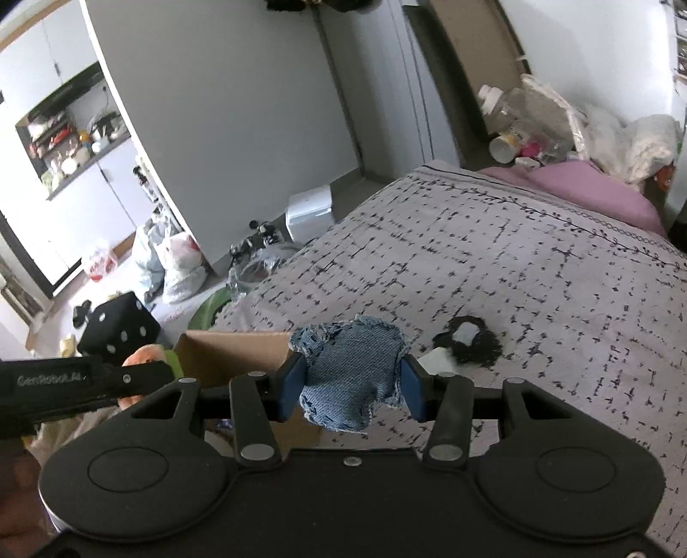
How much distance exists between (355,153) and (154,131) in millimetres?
971

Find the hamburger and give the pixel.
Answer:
[144, 359]

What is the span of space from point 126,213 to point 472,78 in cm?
229.9

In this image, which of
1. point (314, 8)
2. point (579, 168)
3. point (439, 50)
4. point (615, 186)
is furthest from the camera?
point (314, 8)

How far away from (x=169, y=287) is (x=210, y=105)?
0.79 metres

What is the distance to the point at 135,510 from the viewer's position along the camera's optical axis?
0.109 feet

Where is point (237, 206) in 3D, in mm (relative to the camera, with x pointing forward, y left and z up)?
(1270, 488, 323)

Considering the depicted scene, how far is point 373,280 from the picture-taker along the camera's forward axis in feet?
1.34

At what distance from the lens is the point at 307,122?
4.265 feet

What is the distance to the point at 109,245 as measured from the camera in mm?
1839

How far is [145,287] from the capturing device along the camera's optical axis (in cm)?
131.9

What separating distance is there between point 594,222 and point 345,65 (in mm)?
1256

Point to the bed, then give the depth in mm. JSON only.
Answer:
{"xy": [515, 266], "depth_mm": 346}

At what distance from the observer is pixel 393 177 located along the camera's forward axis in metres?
1.46

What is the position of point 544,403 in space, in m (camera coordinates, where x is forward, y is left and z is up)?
(0.070, -0.051, -0.032)

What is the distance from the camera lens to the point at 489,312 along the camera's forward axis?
0.32 meters

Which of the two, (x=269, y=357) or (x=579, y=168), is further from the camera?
(x=579, y=168)

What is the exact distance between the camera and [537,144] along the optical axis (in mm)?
560

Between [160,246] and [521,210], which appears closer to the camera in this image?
[521,210]
